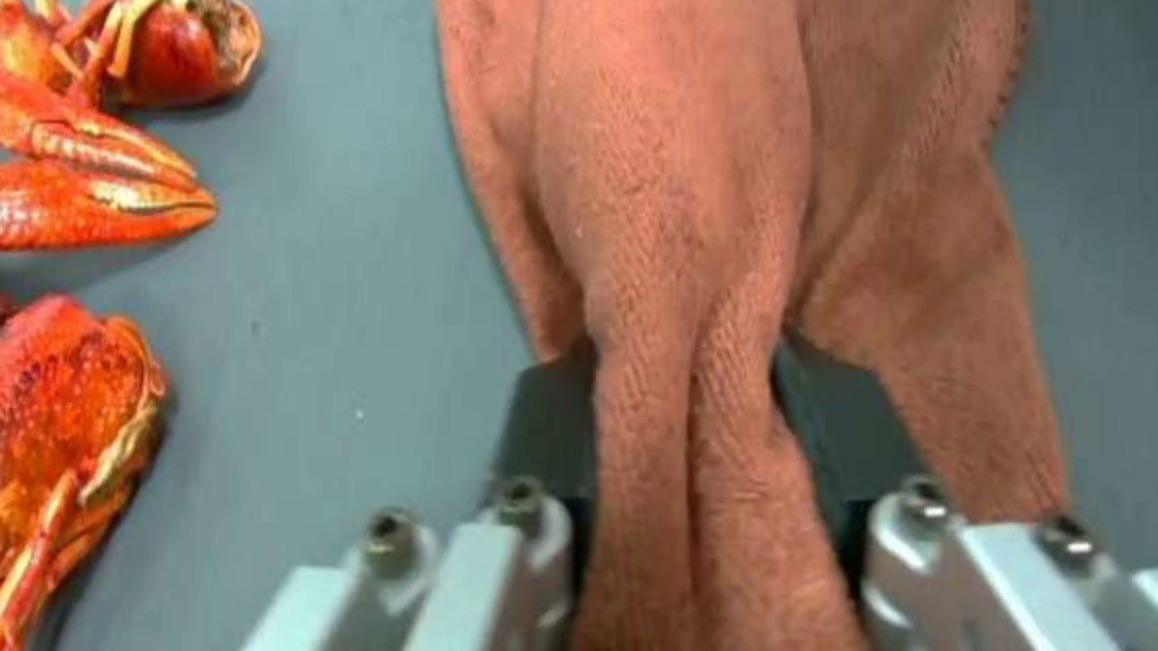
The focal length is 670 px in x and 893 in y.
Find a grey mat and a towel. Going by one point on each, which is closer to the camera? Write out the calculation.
Grey mat: at (342, 281), depth ≈ 15.5 cm
Towel: at (685, 159), depth ≈ 11.2 cm
Comparison: 11.2 < 15.5
Closer: towel
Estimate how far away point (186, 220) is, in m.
0.160
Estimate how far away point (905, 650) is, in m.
0.083
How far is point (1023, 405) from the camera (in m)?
0.116
